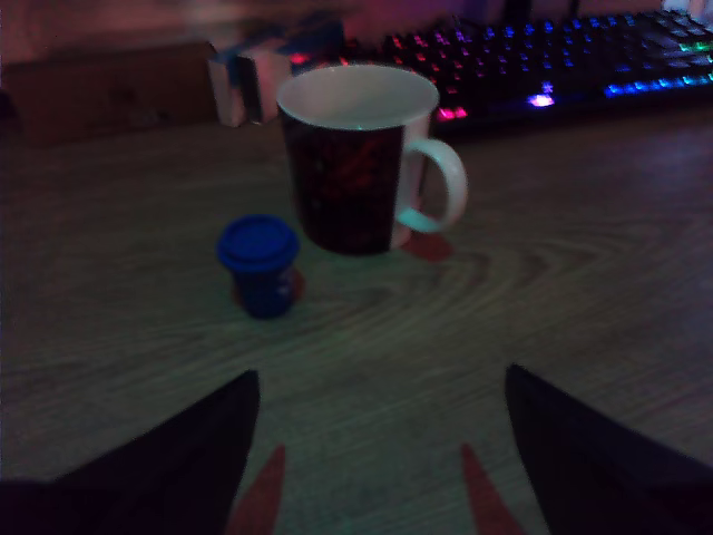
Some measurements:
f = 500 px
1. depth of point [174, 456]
86 mm.
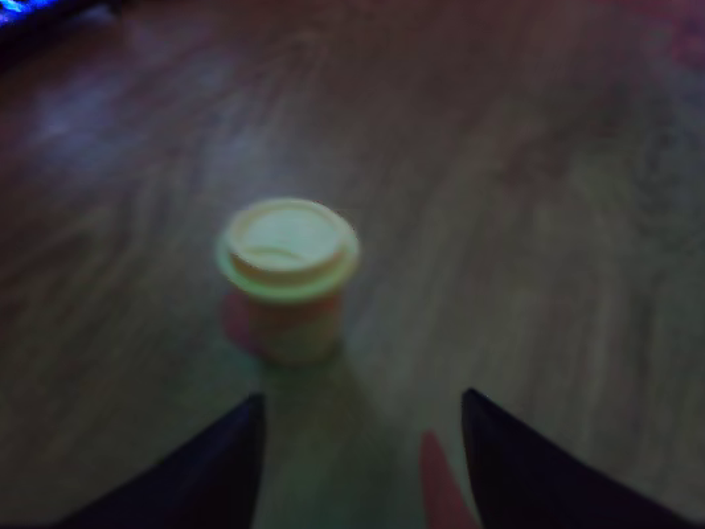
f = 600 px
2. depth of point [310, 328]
160 mm.
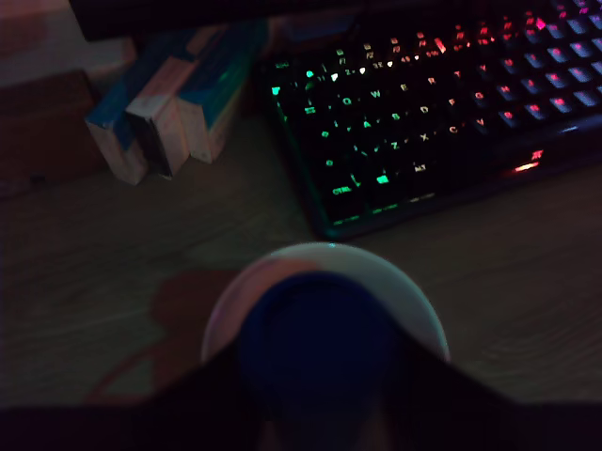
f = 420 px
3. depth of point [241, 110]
289 mm.
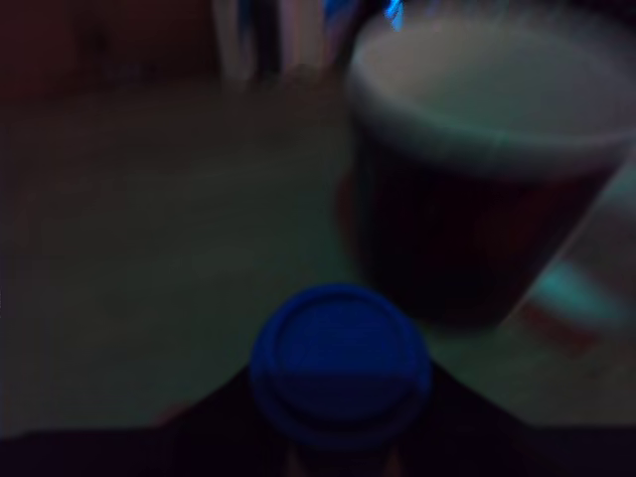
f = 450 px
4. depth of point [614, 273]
175 mm.
